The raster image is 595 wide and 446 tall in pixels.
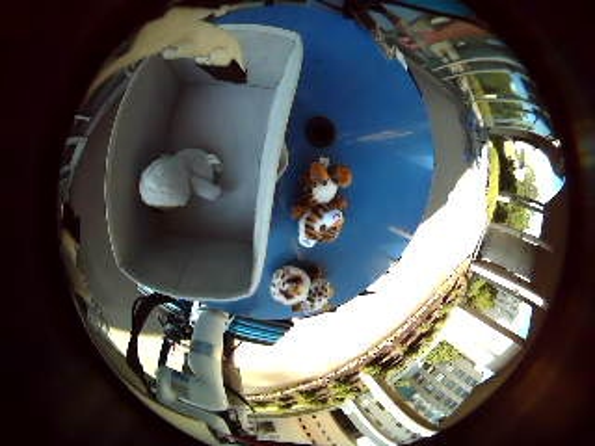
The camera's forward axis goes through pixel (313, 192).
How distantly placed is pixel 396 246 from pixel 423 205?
20.2 centimetres

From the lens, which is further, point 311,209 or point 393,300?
point 393,300

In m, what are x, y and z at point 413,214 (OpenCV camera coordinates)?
(0.386, 0.036, 0.458)

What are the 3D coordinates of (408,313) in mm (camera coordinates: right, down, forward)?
(2563, 2874, 2618)

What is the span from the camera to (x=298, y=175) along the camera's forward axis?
0.292 m

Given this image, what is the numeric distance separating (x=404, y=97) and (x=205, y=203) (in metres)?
0.648

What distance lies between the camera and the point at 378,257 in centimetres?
43.2

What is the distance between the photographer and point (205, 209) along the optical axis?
225 mm

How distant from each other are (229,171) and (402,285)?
290.2 cm

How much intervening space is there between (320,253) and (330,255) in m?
0.029

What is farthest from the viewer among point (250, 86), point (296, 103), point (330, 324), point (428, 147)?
point (330, 324)

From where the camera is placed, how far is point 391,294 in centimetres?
191.2

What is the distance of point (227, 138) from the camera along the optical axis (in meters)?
0.217

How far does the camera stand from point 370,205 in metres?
0.372

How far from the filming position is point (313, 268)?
1.136 feet

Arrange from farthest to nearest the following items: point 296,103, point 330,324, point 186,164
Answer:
point 330,324
point 296,103
point 186,164

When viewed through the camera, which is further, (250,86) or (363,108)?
(363,108)

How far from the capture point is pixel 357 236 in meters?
0.379

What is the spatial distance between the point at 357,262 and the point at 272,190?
1.245 ft

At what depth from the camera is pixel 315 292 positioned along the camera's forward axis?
0.286 metres

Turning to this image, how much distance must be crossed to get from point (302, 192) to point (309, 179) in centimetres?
7.5

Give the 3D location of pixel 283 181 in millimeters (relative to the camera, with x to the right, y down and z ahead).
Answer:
(-58, -49, 283)

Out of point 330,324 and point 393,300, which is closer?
point 330,324
